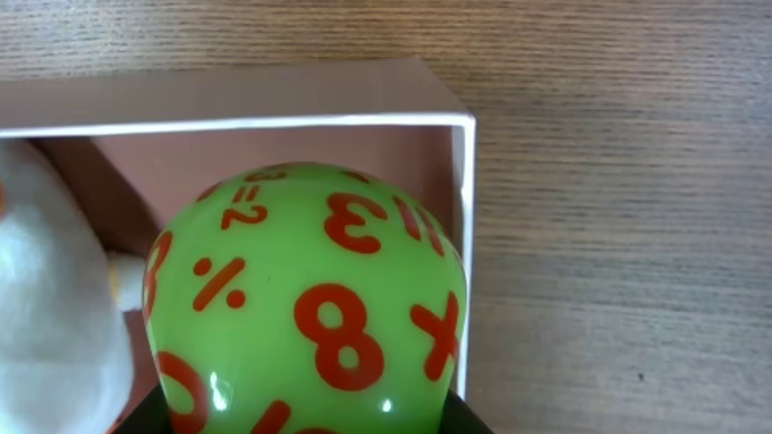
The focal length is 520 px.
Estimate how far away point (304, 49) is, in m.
0.174
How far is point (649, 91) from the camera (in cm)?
16.7
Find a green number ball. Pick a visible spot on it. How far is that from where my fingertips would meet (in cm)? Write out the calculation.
Where the fingertips would meet: pixel (312, 378), depth: about 9.5 cm
Green number ball: pixel (310, 320), depth: about 6.7 cm
Forward = object depth - fingertip depth = 6.7 - 9.5 = -2.8 cm
Right of the fingertips: about 0.0 cm
Down from the fingertips: about -1.8 cm
Distance = sqrt(forward^2 + right^2 + down^2) = sqrt((-2.8)^2 + 0.0^2 + (-1.8)^2) = 3.3 cm
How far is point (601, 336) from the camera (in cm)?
20.0
